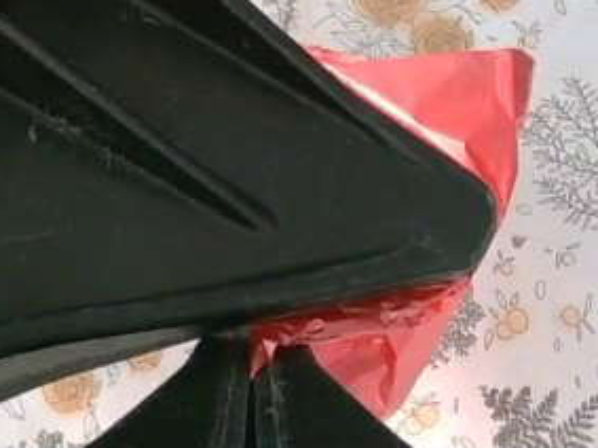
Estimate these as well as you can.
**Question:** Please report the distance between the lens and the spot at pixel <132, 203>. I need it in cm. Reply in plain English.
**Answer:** 10.5 centimetres or so.

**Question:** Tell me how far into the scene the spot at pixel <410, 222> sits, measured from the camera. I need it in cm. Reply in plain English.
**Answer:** Maybe 11.5 centimetres.

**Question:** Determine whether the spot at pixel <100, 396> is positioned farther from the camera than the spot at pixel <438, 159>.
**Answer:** yes

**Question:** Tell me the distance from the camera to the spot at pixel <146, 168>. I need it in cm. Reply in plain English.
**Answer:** It's roughly 10.6 centimetres from the lens.

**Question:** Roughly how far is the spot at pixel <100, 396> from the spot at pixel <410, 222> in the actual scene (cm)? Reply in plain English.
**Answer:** I'd say 31.5 centimetres.

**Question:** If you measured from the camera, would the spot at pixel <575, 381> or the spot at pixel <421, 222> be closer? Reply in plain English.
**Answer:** Should be the spot at pixel <421, 222>.

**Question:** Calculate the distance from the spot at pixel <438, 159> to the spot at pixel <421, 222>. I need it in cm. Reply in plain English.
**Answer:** Around 1.0 centimetres.

